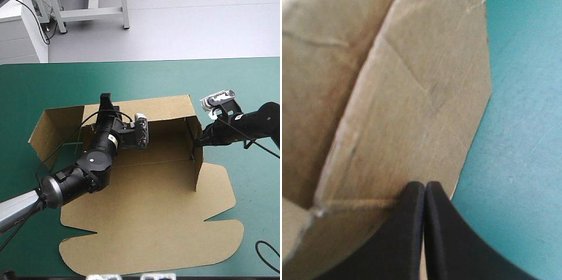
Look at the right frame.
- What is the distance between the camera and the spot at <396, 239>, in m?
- 0.078 meters
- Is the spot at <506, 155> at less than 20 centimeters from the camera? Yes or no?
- no
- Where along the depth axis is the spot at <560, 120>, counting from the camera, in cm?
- 23.4 centimeters
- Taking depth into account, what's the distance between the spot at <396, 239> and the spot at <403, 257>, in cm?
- 0.9 centimeters
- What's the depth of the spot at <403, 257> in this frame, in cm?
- 6.9 centimeters
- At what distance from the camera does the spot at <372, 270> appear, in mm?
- 63 millimeters
